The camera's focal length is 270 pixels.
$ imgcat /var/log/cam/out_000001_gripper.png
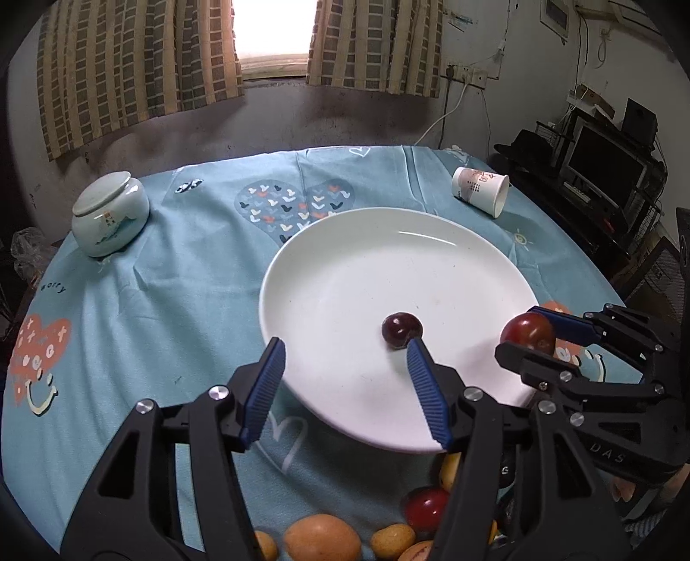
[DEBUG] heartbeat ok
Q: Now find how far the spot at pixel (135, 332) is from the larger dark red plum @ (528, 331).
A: 31.8 centimeters
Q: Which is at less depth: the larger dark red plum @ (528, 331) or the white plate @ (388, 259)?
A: the larger dark red plum
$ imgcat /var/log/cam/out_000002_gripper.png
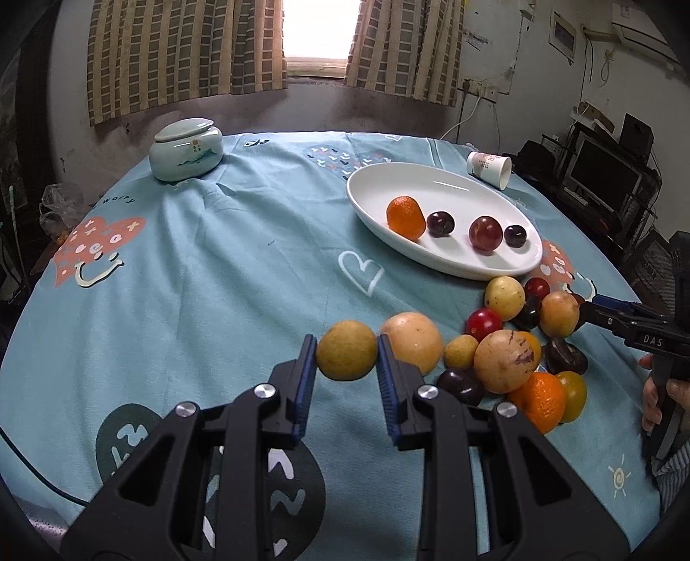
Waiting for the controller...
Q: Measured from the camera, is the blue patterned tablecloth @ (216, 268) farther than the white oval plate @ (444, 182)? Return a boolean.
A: false
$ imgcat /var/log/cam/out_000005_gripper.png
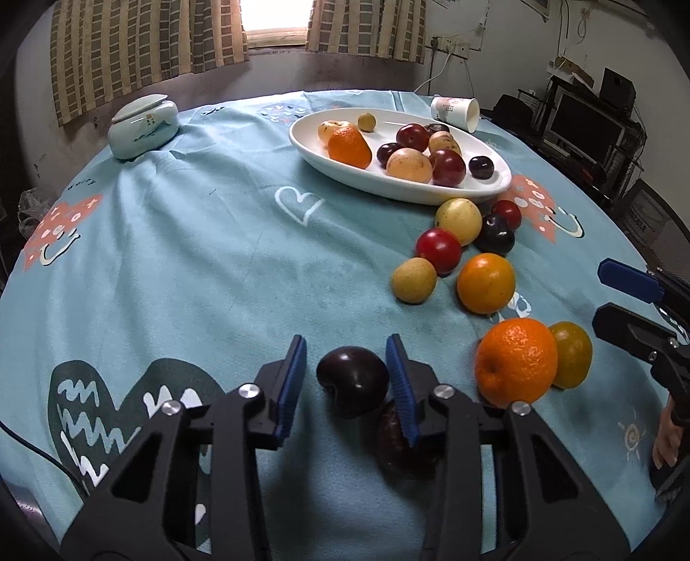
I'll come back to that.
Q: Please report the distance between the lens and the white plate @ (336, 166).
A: 19.5 centimeters
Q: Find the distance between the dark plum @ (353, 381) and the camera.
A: 10.1 centimeters
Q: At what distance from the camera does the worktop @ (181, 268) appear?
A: 16.0 centimeters
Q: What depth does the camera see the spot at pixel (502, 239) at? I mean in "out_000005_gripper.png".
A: 17.9 centimeters
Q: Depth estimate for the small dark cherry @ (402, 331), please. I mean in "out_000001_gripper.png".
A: 19.0 centimeters
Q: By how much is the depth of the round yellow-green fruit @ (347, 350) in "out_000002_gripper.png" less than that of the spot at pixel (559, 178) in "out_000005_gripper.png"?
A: 21.6 centimeters
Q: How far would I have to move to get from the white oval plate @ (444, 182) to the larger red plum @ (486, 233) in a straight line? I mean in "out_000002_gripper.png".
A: 16.8 centimeters
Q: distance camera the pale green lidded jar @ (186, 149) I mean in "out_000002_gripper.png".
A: 32.0 centimeters
